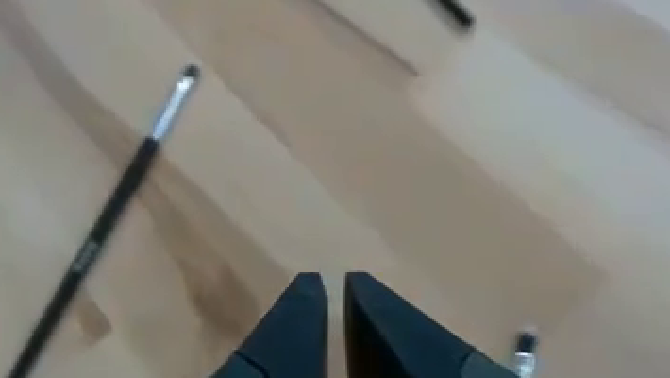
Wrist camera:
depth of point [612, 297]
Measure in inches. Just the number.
7.6
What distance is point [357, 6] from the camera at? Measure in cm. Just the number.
25.4
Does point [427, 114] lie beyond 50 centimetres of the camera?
no
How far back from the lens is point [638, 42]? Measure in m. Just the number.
0.232
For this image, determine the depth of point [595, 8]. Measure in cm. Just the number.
24.1
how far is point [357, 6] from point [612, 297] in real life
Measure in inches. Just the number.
5.7
